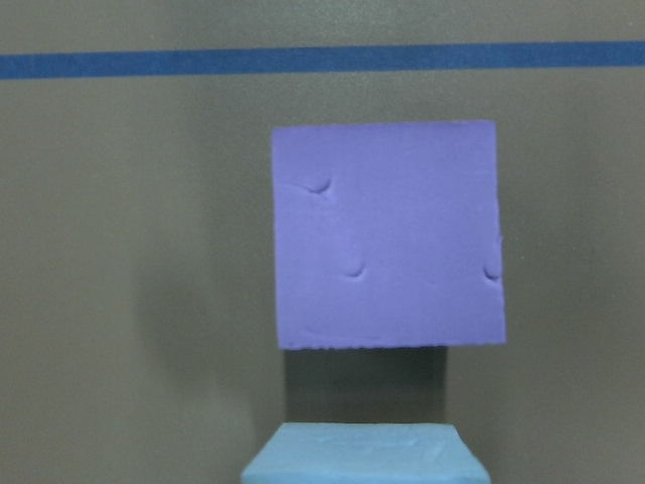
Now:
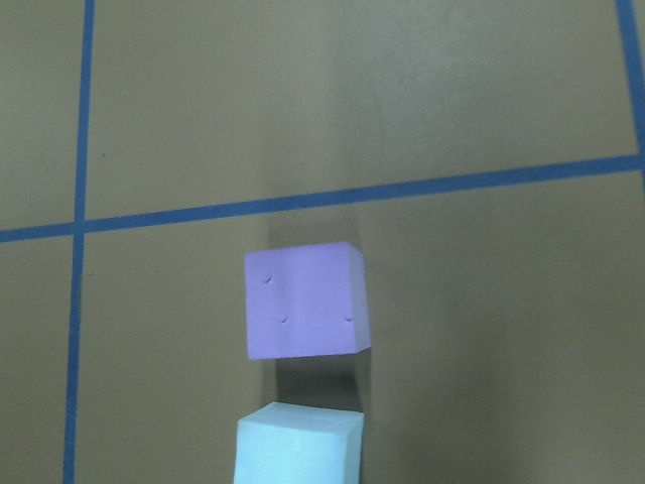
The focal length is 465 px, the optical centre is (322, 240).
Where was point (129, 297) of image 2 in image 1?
[1, 214]
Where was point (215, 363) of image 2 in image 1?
[170, 336]
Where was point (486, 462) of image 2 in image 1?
out of view
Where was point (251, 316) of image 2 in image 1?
[284, 261]
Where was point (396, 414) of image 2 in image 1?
[482, 423]
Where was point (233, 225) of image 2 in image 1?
[207, 93]
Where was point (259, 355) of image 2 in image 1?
[302, 341]
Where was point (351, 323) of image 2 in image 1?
[497, 284]
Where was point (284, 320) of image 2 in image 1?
[358, 272]
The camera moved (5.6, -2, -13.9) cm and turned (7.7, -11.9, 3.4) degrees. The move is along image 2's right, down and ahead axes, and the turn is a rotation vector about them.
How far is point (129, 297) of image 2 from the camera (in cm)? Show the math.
Match in image 1: (1, 214)
Lens distortion: small
Without the rotation = (1, 214) rotated by (-7.7, 11.9, -3.4) degrees = (127, 291)
Shift in y = 291 - 297 = -6 px, too small to triangulate
Depth ≈ 34.9 cm
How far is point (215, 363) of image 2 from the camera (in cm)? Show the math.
Match in image 1: (170, 336)
Lens distortion: small
Without the rotation = (170, 336) rotated by (-7.7, 11.9, -3.4) degrees = (276, 404)
Shift in x = 276 - 215 = 61 px
Pixels from centre = 276 - 322 = -46 px
Depth = (focal length · move right - pixels from centre · move ahead) / shift = (465 · 5.6 - (-46) · (-13.9)) / 61 = (2604 - 639.4) / 61 = 1964.6 / 61 = 32.2 cm
